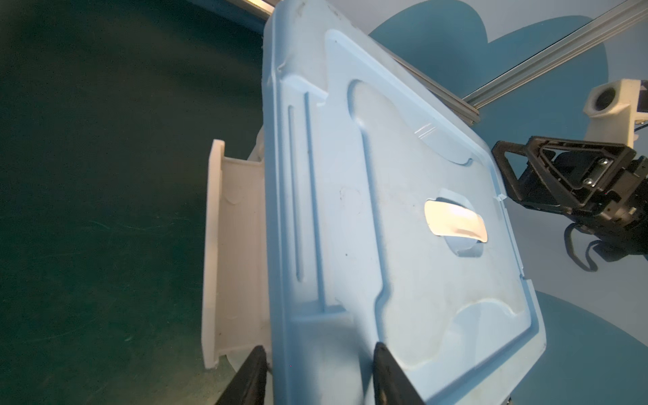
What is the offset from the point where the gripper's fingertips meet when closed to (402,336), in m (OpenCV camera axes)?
(0.042, 0.006, 0.018)

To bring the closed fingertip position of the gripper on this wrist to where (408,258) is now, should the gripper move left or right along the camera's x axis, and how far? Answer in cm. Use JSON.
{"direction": "right", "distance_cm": 5.2}

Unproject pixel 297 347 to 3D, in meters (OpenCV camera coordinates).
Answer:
(-0.008, 0.042, 0.076)

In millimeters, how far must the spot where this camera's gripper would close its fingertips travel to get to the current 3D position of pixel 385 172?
94

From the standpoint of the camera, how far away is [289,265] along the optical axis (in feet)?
0.266

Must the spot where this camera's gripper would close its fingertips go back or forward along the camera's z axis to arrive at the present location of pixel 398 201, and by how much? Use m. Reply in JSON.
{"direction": "forward", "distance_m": 0.042}

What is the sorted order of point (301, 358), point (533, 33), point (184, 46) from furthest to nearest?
point (533, 33) > point (184, 46) > point (301, 358)

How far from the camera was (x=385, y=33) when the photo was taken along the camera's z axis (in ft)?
1.238

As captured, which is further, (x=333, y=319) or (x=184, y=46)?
(x=184, y=46)

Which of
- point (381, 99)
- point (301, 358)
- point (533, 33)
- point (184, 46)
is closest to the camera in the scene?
point (301, 358)

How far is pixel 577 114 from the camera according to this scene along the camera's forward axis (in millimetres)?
480

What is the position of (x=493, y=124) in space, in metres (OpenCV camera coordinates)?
(0.462, -0.226, 0.604)

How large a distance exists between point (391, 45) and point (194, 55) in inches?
12.80

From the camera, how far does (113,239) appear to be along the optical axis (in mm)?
189

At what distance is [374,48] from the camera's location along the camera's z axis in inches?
6.02

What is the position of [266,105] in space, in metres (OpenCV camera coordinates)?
(-0.023, -0.044, 0.098)

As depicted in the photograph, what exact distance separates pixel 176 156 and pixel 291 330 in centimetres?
22.5

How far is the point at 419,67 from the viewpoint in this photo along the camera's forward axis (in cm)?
47.3

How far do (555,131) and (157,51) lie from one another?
75.2cm

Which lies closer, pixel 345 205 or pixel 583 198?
pixel 345 205

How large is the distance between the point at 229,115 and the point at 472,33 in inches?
18.22

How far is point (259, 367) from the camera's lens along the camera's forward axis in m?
0.077

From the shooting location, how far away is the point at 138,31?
23.2 centimetres

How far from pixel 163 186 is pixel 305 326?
0.211 metres

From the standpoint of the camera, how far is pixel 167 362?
195mm

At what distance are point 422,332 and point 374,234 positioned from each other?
0.058 m

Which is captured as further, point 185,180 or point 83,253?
point 185,180
